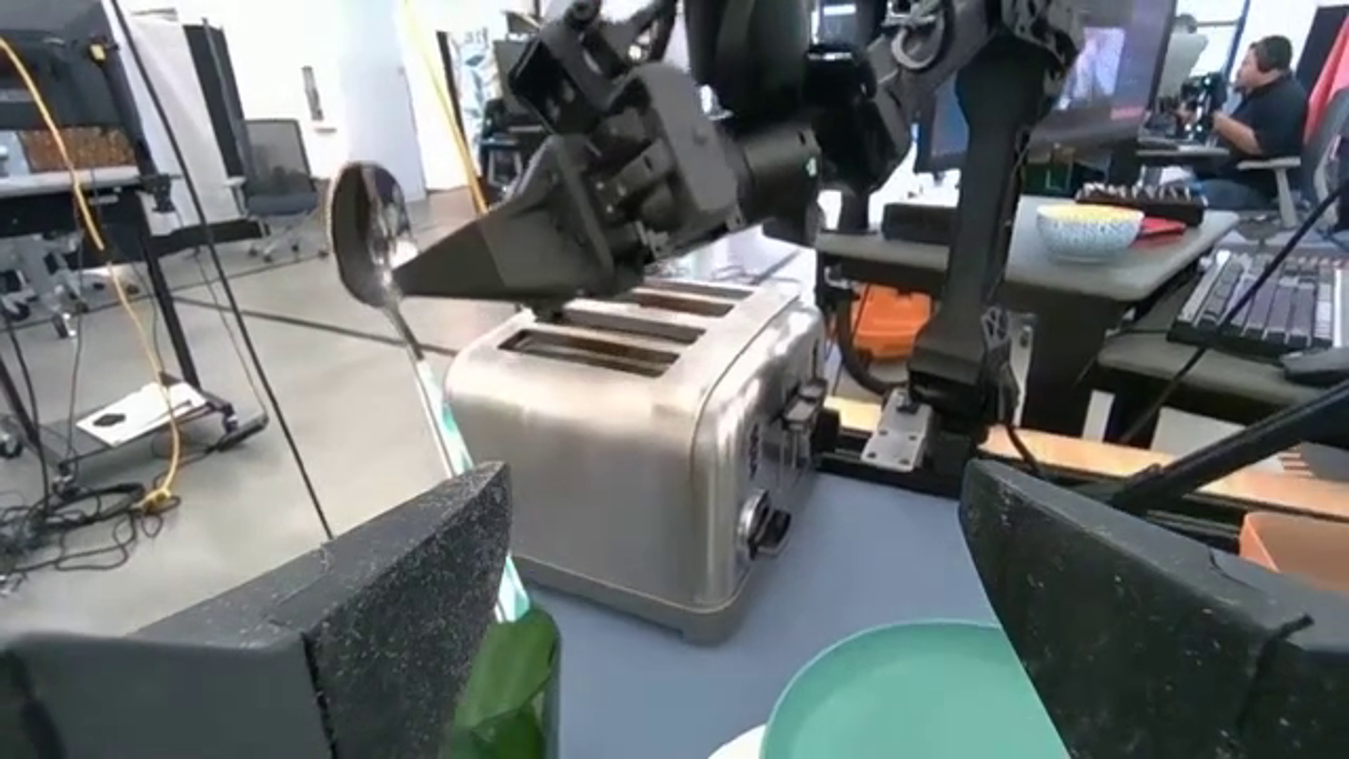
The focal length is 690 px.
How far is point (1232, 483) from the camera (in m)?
0.61
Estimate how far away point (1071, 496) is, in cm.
9.2
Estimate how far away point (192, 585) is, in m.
1.92
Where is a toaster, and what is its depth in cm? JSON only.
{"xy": [643, 399], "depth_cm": 45.0}
